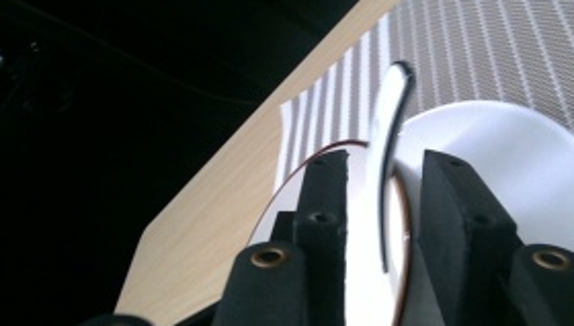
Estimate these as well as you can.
Which lies at a shorter distance from the camera: point (536, 273) or point (572, 109)?
point (536, 273)
Determine the distance from point (536, 273) to point (337, 31). No need to be exact.
40 cm
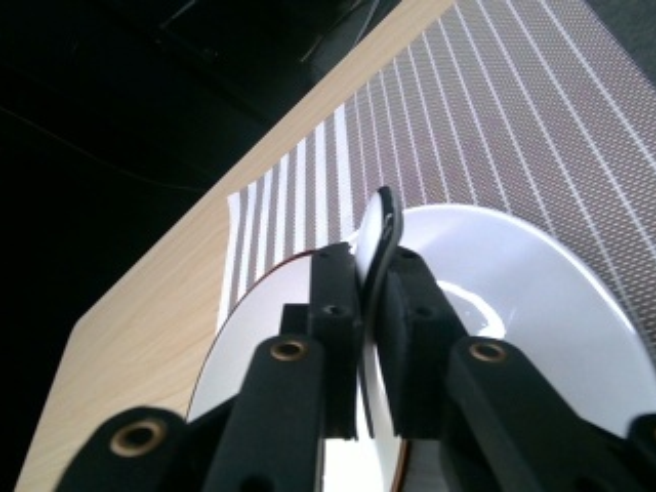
Which lies at a shorter distance from the camera: point (296, 226) or point (581, 355)?
point (581, 355)
Determine the distance from point (175, 247) to point (312, 367). No need to be exact.
47 cm
